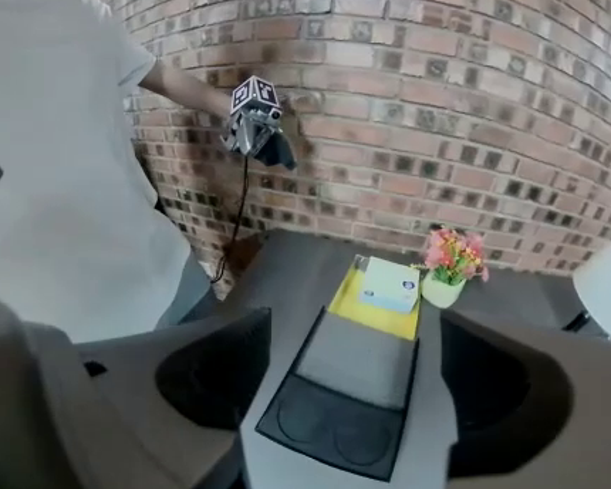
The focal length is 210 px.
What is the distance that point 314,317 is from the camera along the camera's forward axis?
51.1cm

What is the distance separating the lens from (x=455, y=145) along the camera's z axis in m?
0.40

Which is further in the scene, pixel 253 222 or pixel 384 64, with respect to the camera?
pixel 253 222

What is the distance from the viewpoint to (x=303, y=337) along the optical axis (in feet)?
1.55

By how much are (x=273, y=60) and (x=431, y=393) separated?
2.747ft

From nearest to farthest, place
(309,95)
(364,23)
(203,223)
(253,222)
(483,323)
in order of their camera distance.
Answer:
(483,323) → (364,23) → (309,95) → (253,222) → (203,223)

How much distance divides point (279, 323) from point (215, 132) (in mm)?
584

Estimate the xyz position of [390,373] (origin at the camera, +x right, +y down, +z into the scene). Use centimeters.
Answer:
(13.9, 23.5, 34.3)

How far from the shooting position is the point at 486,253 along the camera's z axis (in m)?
0.56

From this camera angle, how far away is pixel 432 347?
42.3 centimetres

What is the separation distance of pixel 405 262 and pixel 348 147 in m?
0.40

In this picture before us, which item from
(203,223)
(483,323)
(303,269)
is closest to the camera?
(483,323)

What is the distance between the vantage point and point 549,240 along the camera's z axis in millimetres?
435

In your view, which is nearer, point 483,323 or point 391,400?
point 483,323

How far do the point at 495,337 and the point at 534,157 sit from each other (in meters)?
0.64

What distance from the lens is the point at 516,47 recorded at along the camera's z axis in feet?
0.65

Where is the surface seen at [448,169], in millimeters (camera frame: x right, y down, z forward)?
(363, -185, 448)

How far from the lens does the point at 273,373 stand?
417 mm

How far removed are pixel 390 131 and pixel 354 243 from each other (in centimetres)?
38.0

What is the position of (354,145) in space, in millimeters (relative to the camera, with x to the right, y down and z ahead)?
(120, -253, 501)

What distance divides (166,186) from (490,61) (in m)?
1.19

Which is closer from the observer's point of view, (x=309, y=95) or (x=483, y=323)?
(x=483, y=323)

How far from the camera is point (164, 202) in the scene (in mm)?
944
